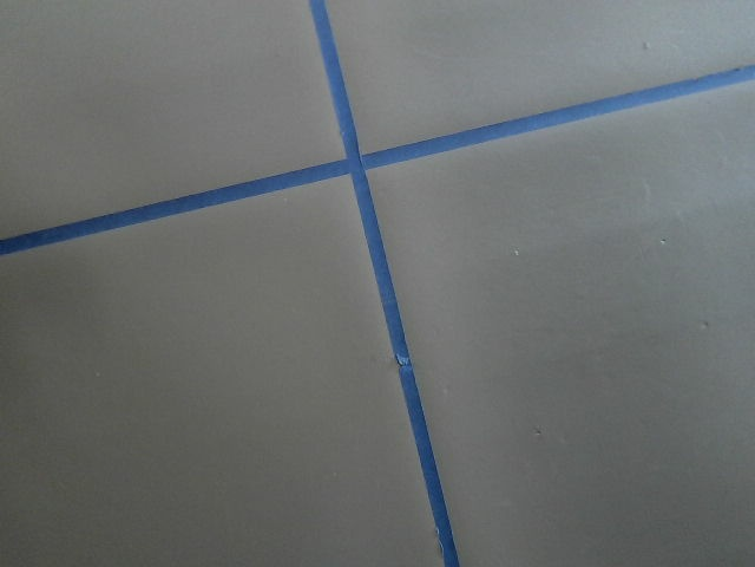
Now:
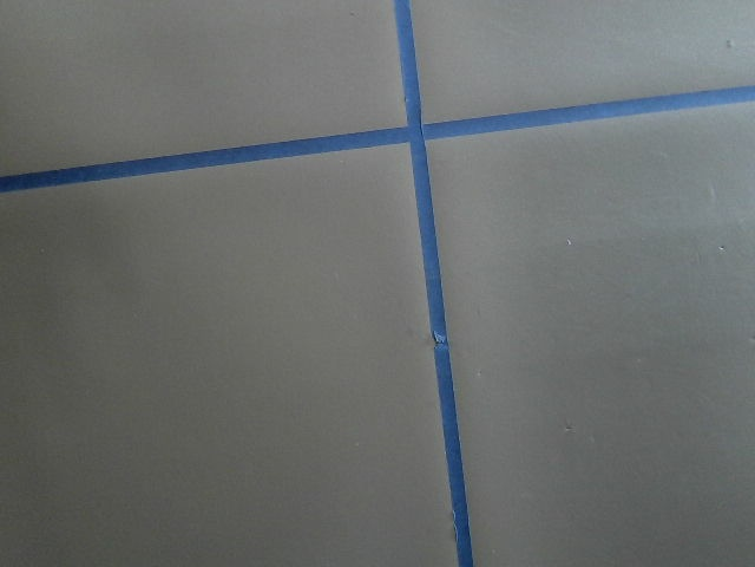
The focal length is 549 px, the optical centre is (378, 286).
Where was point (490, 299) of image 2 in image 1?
[447, 317]
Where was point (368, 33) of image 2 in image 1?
[297, 72]
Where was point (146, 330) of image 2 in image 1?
[111, 388]
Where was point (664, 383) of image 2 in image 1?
[624, 377]
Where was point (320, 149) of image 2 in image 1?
[263, 190]
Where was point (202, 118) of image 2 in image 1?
[142, 173]
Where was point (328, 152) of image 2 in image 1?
[272, 192]
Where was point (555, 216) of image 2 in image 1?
[499, 229]
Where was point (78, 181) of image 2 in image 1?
[25, 248]
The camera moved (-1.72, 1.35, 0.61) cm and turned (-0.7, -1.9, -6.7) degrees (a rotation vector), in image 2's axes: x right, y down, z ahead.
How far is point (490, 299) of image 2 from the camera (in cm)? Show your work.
In image 1: (447, 317)
Lens distortion: small
Corrected for the turn = (447, 317) rotated by (0.7, 1.9, 6.7) degrees = (462, 319)
Parallax in x = 462 - 490 = -28 px
Pixels from centre = 462 - 378 = 84 px
Depth = (focal length * move right - pixels from centre * move ahead) / parallax = (549 * (-1.72) - 84 * 0.61) / (-28) = (-944.28 - 51.24) / (-28) = -995.52 / (-28) = 35.6 cm
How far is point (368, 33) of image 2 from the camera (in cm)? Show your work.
In image 1: (297, 72)
Lens distortion: small
Corrected for the turn = (297, 72) rotated by (0.7, 1.9, 6.7) degrees = (341, 58)
Parallax in x = 341 - 368 = -27 px
Pixels from centre = 341 - 378 = -37 px
Depth = (focal length * move right - pixels from centre * move ahead) / parallax = (549 * (-1.72) - (-37) * 0.61) / (-27) = (-944.28 - (-22.57)) / (-27) = -921.71 / (-27) = 34.1 cm
